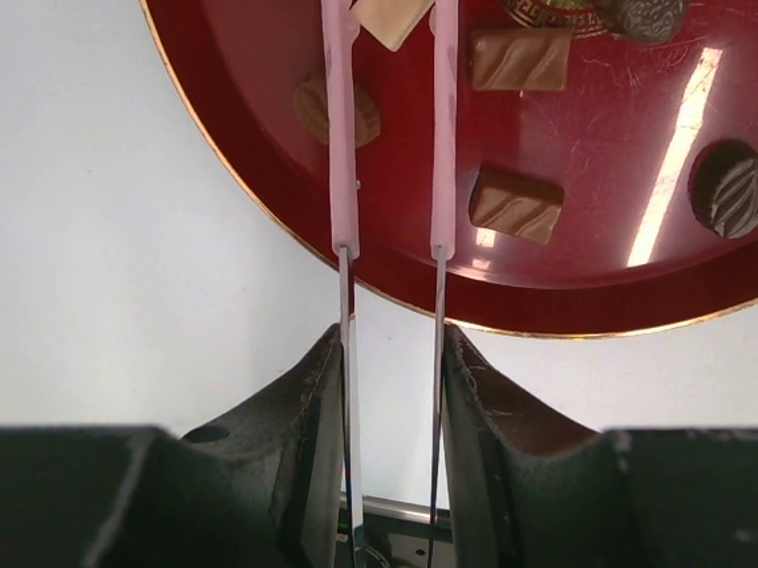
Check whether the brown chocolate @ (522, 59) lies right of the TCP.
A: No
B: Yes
B
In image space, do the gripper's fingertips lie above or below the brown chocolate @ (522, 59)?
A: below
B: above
A
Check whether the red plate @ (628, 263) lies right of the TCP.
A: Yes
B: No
A
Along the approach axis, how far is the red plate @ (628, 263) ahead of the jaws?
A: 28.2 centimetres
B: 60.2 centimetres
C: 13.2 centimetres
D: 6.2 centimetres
D
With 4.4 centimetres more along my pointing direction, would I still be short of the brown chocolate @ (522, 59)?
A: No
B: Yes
B
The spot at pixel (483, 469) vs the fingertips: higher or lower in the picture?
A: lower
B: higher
A
